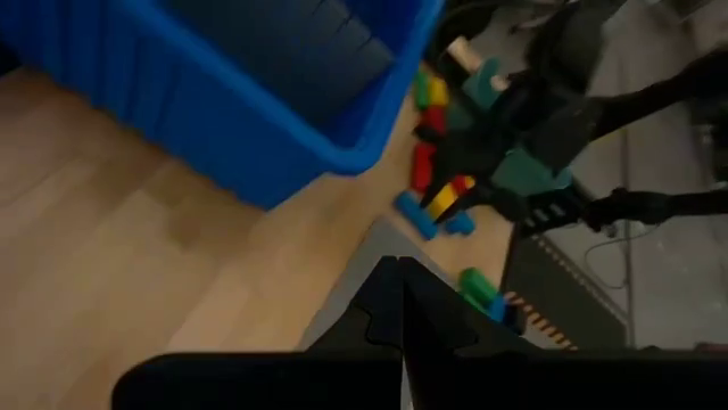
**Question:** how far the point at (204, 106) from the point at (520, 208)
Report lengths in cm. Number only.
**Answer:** 38.4

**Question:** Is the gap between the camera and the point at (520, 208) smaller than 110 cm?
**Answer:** Yes

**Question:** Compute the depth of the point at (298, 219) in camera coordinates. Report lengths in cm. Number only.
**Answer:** 50.8

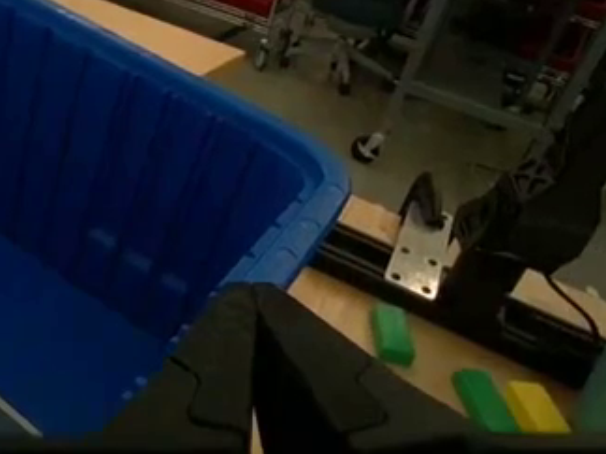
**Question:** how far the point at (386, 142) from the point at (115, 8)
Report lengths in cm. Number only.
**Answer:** 204.5

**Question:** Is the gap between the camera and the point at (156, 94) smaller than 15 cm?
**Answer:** No

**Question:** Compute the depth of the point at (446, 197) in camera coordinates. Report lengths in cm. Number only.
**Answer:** 263.2

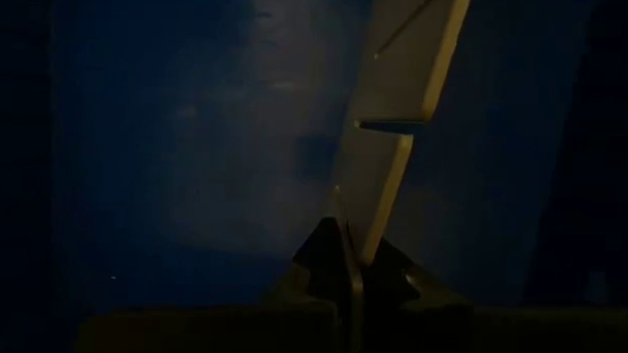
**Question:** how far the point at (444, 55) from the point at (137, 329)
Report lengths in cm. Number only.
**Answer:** 7.1

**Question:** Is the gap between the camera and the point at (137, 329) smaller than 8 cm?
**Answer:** Yes

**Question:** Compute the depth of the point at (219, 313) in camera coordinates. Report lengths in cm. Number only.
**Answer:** 3.4

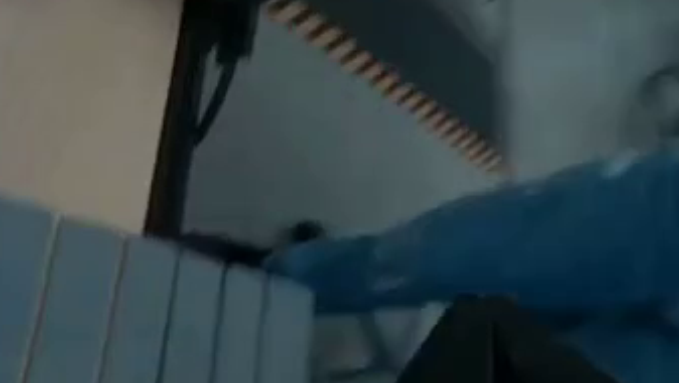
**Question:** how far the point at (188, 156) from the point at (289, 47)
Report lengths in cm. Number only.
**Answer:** 112.3

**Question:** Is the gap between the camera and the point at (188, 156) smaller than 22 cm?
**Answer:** No

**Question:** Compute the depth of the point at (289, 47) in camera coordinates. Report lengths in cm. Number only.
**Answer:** 145.5

